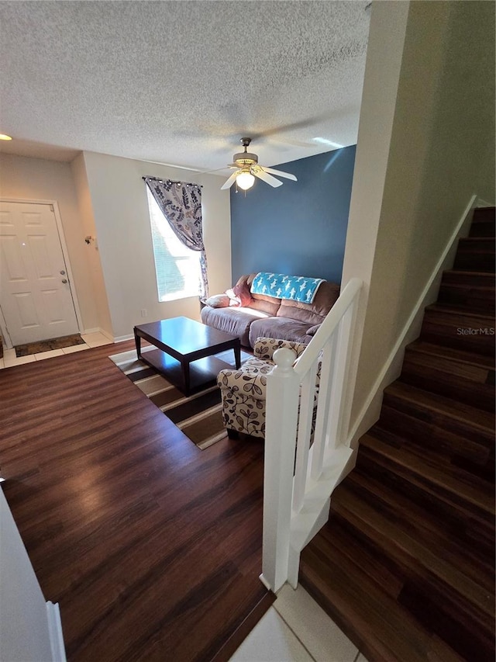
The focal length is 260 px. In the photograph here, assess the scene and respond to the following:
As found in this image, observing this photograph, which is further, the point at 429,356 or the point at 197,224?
the point at 197,224

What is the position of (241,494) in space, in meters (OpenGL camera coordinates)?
(-0.04, -1.02, -1.63)

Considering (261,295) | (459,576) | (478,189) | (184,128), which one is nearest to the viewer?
(459,576)

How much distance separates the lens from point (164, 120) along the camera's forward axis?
95.0 inches

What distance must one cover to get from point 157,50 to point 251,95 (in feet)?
2.50

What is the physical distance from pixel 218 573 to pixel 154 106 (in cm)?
319

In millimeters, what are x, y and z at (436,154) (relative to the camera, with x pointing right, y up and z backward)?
(849, 795, -1173)

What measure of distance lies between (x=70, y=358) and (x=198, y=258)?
2536mm

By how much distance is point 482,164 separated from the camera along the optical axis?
1.59 meters

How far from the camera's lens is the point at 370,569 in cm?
111

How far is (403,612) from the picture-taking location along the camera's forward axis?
3.28 ft

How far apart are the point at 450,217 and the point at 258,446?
1.93 meters

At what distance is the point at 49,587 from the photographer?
121 centimetres

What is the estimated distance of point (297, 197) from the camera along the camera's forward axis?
3.90 m

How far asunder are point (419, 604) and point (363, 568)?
0.21 m

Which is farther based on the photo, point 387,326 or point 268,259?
point 268,259

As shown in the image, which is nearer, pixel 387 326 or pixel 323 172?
pixel 387 326

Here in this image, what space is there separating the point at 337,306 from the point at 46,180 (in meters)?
4.54

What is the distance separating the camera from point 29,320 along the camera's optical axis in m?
3.89

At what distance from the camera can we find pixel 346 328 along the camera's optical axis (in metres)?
1.14

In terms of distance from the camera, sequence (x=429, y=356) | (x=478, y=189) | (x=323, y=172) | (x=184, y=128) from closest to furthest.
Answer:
(x=429, y=356) → (x=478, y=189) → (x=184, y=128) → (x=323, y=172)

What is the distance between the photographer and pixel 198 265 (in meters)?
4.75

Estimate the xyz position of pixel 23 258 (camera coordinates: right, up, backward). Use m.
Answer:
(-3.17, 1.02, -3.68)
